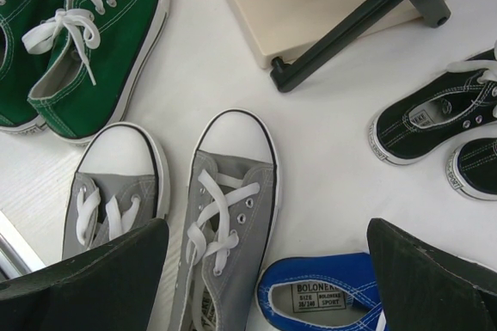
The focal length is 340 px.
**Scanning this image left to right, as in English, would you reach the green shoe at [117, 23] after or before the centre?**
before

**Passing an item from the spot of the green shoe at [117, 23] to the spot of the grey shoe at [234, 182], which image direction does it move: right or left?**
right

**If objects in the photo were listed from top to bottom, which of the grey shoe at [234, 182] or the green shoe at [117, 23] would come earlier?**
the green shoe

